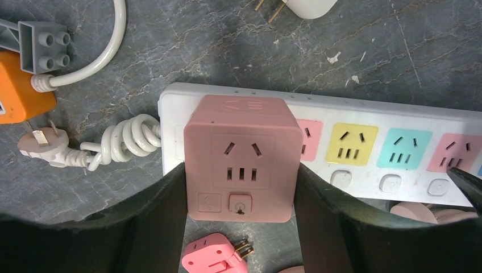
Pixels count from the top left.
<question>Starting at the middle of the photo, does the path to the orange socket head away from or towards the left border?</question>
<answer>towards</answer>
<question>If a person has spotted the white power strip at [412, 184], is looking leftward in the picture the right advice for finding the orange socket?</question>
<answer>yes</answer>
<question>Which side edge of the frame is the white power strip closest to: right or left?</question>
<answer>right</answer>
<question>If you cropped rows off the top of the photo one at a time, which of the pink adapter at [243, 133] or the white power strip would disappear first?</question>
<answer>the pink adapter</answer>
<question>Suppose we store range-from-camera for the pink adapter and the white power strip. Which gets the maximum of the two ranges, the white power strip or the pink adapter?</question>
<answer>the white power strip</answer>
